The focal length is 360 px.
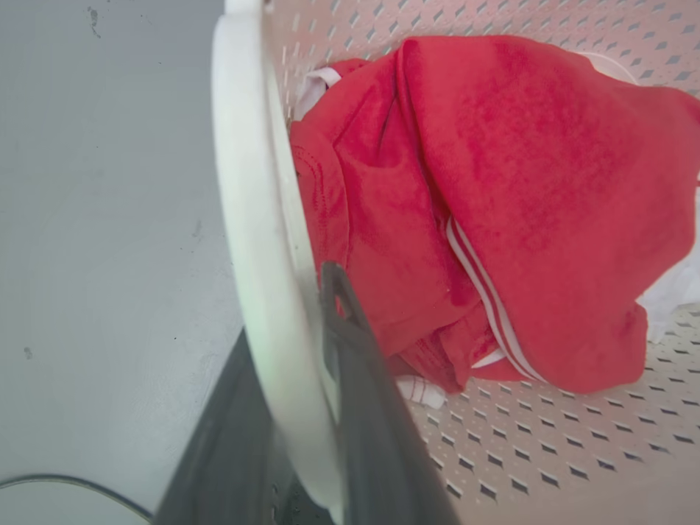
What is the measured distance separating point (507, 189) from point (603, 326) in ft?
0.266

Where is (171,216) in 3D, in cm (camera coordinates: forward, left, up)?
(40.9, 21.2, 5.5)

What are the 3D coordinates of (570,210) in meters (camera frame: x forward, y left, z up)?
(0.175, -0.102, 0.024)

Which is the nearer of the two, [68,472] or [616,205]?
[616,205]

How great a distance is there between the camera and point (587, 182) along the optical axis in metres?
0.174

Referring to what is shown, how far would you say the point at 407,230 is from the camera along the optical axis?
185 millimetres

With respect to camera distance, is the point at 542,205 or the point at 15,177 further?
the point at 15,177

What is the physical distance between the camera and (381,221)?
0.604ft

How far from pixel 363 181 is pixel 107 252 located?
1.194 feet

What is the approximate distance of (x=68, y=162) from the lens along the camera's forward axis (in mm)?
394

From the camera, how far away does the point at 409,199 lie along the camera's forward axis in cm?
18.5

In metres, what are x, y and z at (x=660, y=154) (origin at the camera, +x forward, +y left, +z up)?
(0.168, -0.140, 0.049)

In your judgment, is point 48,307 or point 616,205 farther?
point 48,307

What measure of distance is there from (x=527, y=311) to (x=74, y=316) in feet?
1.501

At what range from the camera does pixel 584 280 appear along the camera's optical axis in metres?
0.178

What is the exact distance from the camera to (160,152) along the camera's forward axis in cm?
40.8

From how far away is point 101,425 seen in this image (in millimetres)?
388

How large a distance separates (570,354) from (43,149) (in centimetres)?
54.8

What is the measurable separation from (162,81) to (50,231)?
0.225 m

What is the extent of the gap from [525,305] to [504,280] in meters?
0.016

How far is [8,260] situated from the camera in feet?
1.257
